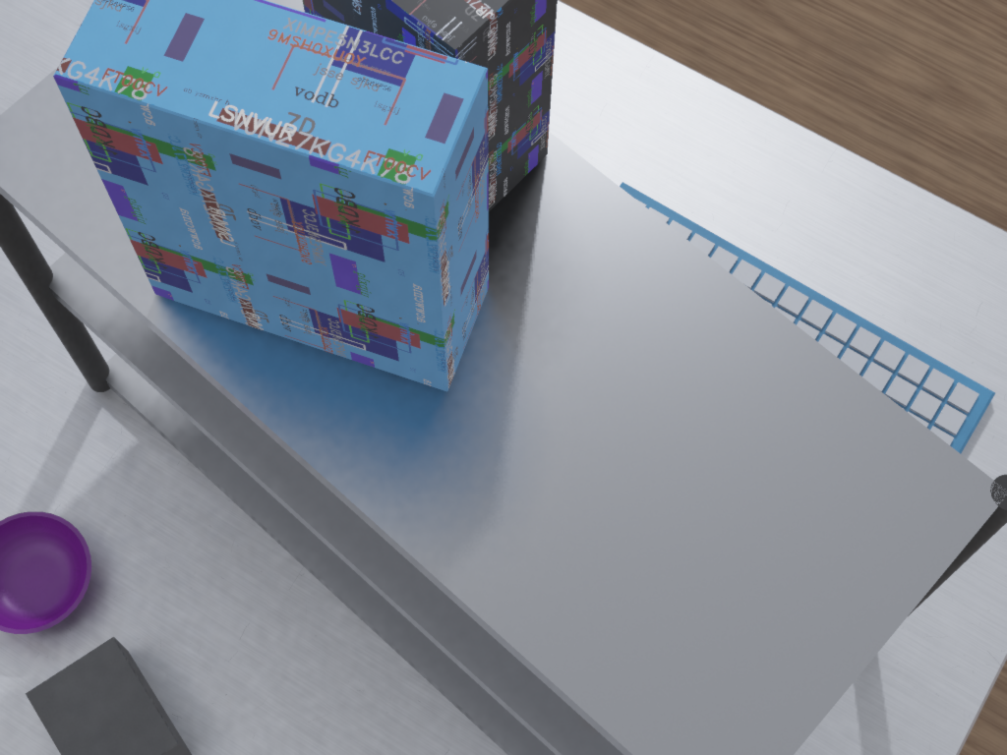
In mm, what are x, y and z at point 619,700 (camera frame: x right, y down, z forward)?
(51, 144, 700)

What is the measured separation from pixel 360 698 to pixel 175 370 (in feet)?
0.83

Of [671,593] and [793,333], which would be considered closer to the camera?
[671,593]

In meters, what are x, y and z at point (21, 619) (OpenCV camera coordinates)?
(-0.313, 0.157, 1.022)

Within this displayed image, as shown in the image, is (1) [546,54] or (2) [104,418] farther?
(2) [104,418]

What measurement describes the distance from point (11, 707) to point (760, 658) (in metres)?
0.53

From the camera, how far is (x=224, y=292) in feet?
2.41

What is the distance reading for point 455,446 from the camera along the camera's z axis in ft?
2.44

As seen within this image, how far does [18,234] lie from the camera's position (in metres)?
0.88

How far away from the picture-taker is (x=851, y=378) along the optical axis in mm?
758

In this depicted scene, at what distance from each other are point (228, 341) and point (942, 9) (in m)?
1.46

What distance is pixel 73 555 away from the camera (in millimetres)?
1039

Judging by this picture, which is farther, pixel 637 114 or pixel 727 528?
pixel 637 114

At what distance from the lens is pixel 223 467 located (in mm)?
1055

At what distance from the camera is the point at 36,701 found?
96.7 centimetres

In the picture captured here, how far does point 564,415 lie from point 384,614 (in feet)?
1.04

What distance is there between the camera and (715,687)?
2.303 feet

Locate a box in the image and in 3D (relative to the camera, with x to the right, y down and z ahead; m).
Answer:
(292, 173), at (-0.080, -0.077, 0.596)
